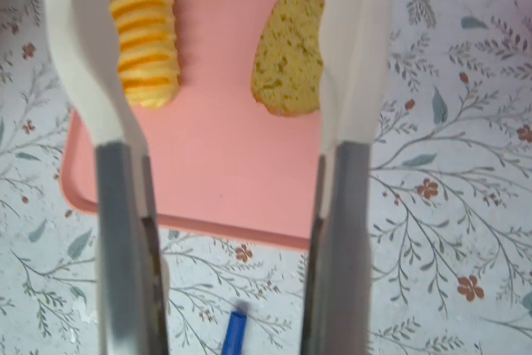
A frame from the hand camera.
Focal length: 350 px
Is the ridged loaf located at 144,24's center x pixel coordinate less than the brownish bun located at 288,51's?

yes

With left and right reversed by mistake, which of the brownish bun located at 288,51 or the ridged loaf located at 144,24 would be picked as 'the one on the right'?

the ridged loaf

